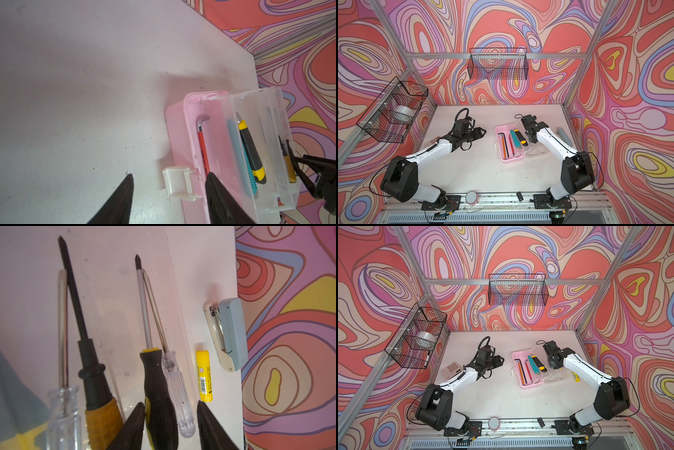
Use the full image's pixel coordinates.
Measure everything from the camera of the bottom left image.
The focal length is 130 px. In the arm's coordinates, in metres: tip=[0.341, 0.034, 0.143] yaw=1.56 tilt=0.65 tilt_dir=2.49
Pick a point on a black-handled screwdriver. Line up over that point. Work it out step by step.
Black-handled screwdriver: pixel (159, 390)
Where the gripper would land: (167, 409)
Offset right in the picture ≈ -0.006 m
Offset up in the picture ≈ 0.014 m
Picture right, in the arm's axes = (cos(yaw), sin(yaw)) = (cos(1.56), sin(1.56)) = (0.011, 1.000)
Picture up, in the arm's axes = (-sin(yaw), cos(yaw)) = (-1.000, 0.011)
Move = offset right × picture right + offset up × picture up = -0.006 × (0.011, 1.000) + 0.014 × (-1.000, 0.011) = (-0.014, -0.006) m
New position = tip + move = (0.341, 0.034) + (-0.014, -0.006) = (0.327, 0.028) m
Distance to move = √((-0.014)² + (-0.006)²) = 0.015 m
Lined up to begin with (within 0.02 m)? 0.015 < 0.02, so yes
